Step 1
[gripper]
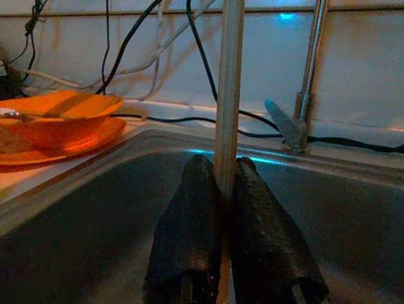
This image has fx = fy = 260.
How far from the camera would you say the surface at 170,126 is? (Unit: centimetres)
47.9 cm
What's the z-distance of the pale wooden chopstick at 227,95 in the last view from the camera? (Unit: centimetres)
8.1 cm
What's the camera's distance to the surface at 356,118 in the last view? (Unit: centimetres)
38.7 cm
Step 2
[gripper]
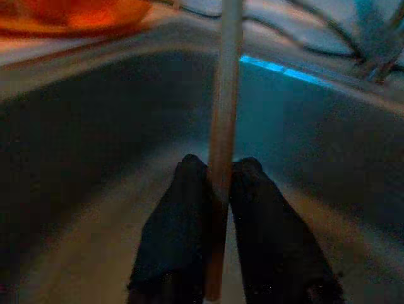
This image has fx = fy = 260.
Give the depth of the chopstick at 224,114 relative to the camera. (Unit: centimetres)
8.2 cm
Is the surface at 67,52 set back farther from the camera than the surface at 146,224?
yes
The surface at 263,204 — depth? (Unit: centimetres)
6.9 cm
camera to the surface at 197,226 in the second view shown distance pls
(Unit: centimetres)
6.2 cm
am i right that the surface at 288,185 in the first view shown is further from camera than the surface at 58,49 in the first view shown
no
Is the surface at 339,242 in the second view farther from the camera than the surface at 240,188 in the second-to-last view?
yes
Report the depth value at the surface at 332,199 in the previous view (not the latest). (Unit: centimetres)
33.4 cm
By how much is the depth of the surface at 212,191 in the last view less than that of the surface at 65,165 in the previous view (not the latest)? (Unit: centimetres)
24.8 cm
